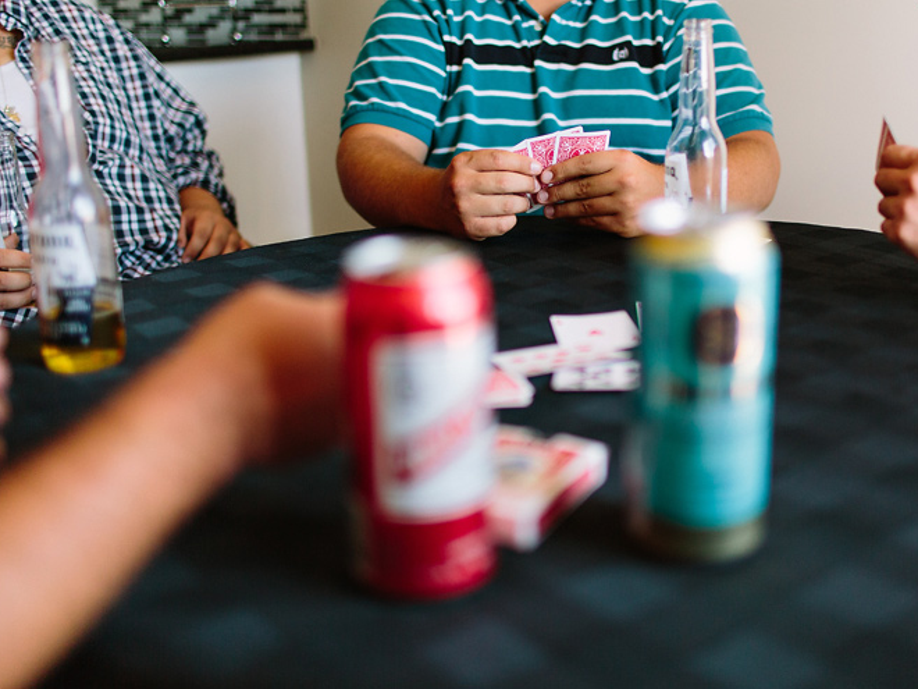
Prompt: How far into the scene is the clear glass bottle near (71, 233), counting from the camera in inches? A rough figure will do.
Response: 33 inches

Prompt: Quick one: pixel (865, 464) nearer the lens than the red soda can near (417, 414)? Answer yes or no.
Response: no

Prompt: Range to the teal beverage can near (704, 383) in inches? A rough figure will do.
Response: 24 inches

